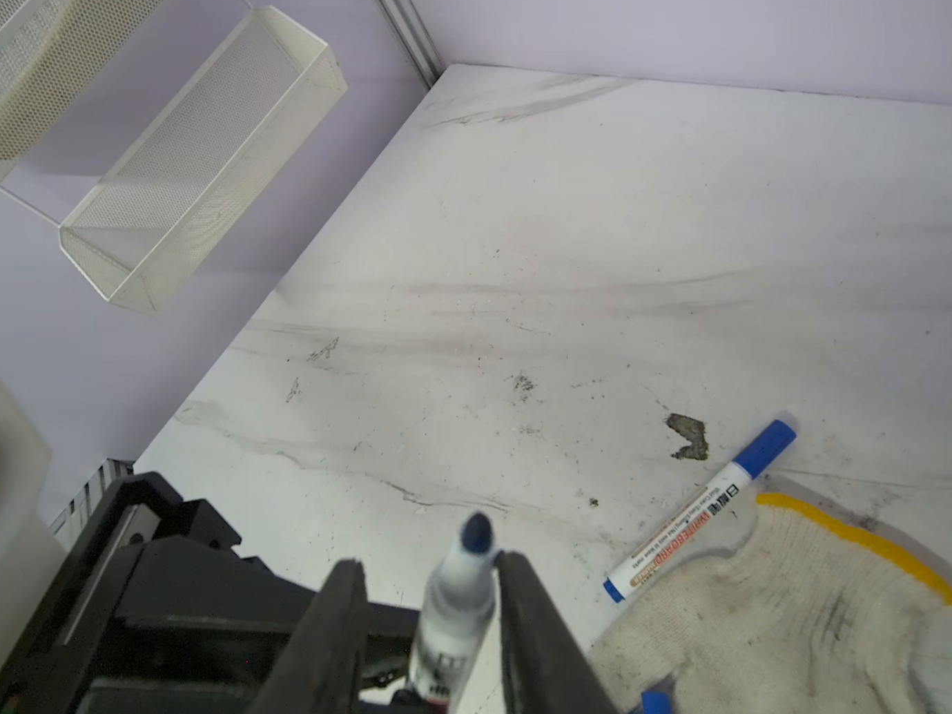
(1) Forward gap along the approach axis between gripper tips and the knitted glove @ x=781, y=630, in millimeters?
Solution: 76 mm
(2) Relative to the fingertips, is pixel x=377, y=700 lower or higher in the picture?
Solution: lower
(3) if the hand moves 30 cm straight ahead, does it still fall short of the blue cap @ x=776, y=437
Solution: no
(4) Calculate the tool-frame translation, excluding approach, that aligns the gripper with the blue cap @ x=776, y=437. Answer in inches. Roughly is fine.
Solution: right 8 in / down 4 in
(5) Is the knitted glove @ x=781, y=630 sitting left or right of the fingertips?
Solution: right
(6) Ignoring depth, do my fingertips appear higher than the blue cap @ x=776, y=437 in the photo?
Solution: no
